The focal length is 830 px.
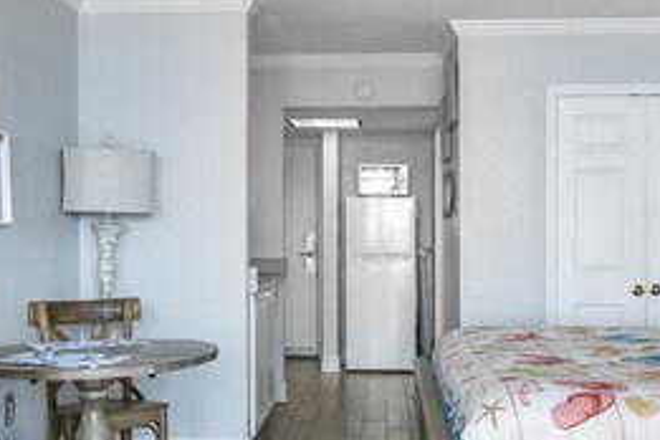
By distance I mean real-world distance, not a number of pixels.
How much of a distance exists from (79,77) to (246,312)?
4.88 ft

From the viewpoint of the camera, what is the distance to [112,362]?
2.77 metres

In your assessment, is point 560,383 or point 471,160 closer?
point 560,383

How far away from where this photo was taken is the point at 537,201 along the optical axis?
184 inches

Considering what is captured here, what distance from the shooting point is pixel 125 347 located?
319 cm

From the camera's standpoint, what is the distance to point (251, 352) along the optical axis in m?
4.36

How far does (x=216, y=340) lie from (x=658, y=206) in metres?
2.55

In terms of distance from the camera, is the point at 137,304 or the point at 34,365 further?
the point at 137,304

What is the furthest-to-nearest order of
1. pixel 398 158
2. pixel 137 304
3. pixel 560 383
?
pixel 398 158 → pixel 137 304 → pixel 560 383

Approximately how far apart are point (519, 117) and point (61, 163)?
2.46 meters

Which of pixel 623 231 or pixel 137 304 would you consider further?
pixel 623 231

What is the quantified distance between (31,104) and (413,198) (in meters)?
4.05

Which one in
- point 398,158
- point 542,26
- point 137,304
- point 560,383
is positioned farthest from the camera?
point 398,158

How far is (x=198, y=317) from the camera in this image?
14.0ft

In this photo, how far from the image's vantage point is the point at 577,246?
4640 millimetres

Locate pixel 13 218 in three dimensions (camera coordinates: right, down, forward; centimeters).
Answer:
(-133, 0, 351)

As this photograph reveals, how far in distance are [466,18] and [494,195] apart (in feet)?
3.25

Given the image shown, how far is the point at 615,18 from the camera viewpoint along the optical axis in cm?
458

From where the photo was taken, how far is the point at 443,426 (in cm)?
296

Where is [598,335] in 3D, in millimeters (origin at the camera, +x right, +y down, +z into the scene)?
(1232, 529, 3798)

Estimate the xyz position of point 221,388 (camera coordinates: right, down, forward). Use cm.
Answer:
(-56, 86, 427)

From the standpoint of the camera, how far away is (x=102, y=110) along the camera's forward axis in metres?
4.32

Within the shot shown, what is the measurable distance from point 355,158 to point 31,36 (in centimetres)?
425
